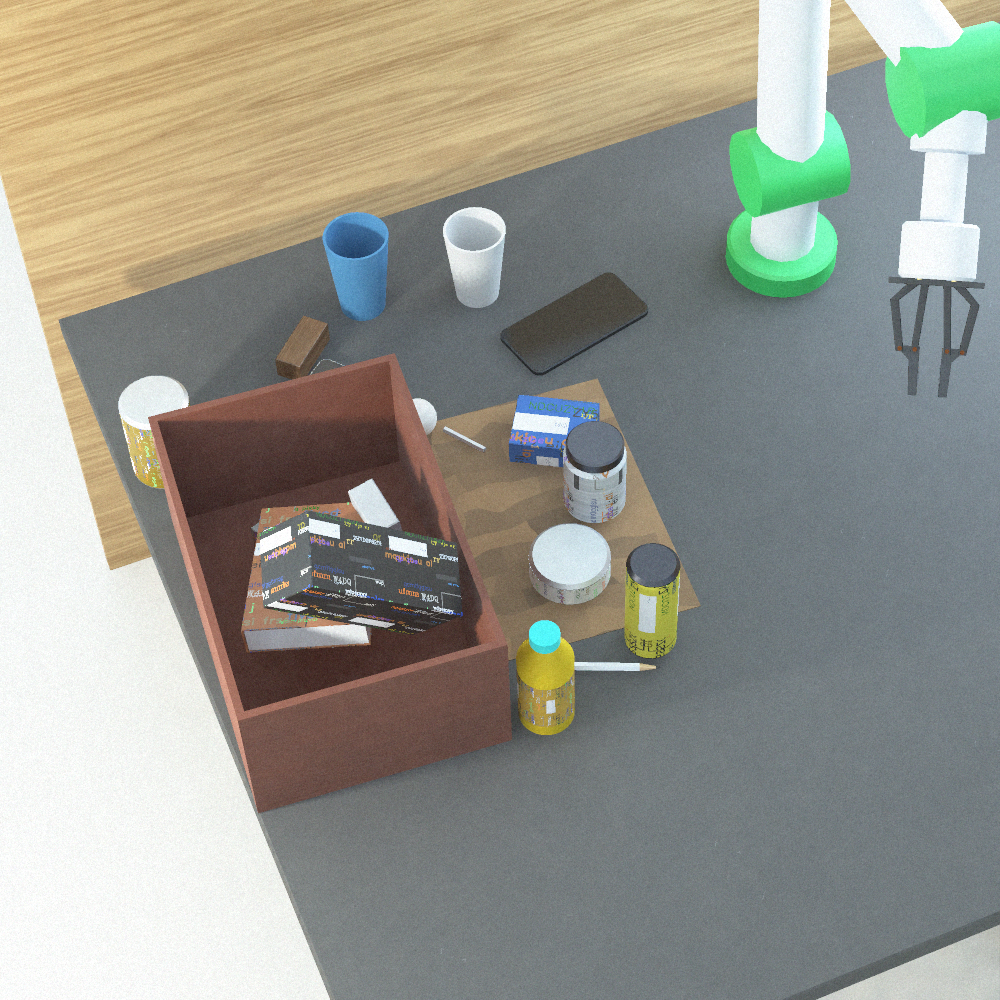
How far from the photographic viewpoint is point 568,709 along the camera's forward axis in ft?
7.61

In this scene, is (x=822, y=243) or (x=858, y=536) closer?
(x=858, y=536)

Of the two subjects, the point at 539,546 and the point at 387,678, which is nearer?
the point at 387,678

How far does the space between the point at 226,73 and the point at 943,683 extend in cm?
105.2

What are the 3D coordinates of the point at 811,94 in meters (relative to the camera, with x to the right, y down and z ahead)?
(0.329, -0.428, 2.488)

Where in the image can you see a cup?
(358,263)

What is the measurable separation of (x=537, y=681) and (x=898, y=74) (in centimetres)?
70.4

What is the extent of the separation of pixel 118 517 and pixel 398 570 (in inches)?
41.99

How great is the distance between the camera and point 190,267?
9.434ft

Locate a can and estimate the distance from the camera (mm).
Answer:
[651,600], 2303 mm

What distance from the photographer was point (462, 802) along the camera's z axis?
7.533 feet

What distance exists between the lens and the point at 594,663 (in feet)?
7.80

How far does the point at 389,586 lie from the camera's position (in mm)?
2184

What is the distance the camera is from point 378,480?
2.53 m

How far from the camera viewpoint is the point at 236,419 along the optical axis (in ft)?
7.92

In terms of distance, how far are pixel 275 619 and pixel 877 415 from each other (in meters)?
0.73

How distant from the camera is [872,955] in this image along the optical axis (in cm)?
218.5

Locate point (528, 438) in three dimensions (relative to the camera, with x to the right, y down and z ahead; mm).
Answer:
(31, -66, 2526)

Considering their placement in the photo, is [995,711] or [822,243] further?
[822,243]
